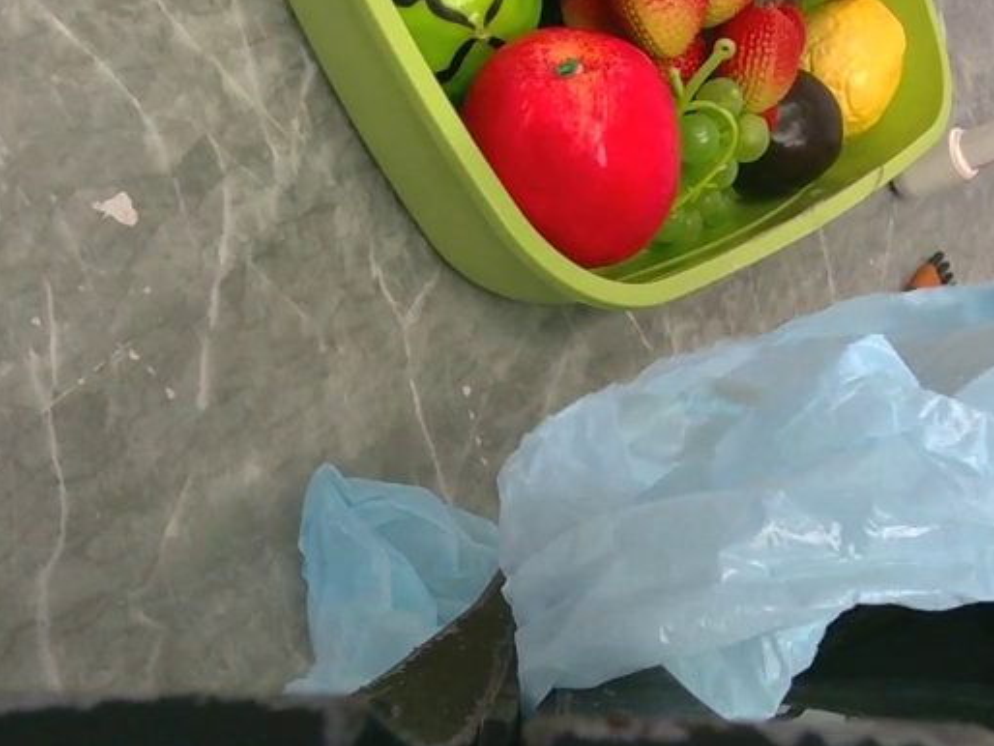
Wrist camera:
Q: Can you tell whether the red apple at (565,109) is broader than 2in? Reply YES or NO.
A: YES.
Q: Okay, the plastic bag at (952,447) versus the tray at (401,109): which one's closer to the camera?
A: The plastic bag.
